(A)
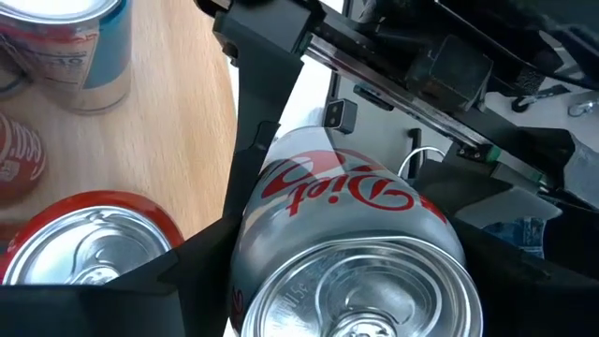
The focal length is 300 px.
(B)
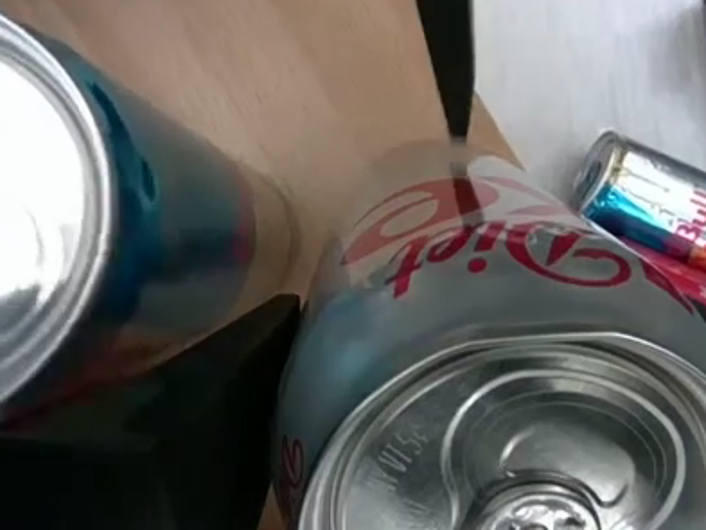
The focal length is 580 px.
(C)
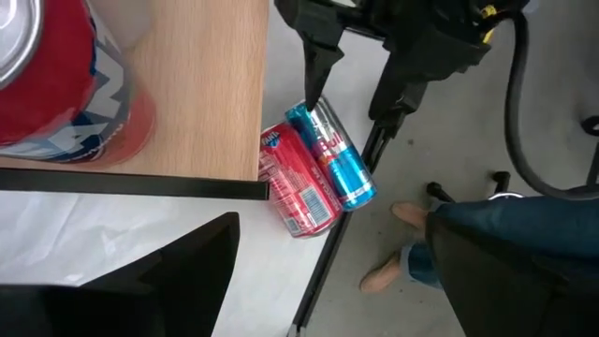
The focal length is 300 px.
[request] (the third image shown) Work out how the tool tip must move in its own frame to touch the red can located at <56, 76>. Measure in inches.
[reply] It needs 3.1 in left, 2.0 in up and 0.3 in back.
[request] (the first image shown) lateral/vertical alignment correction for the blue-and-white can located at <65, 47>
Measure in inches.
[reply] Jog 3.7 in left and 2.4 in up.
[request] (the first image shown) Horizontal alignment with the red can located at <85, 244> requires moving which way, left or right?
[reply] Left, as far as I can tell.
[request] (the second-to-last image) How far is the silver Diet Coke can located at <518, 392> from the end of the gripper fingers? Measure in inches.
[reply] About 1.8 in from the silver Diet Coke can located at <518, 392>.
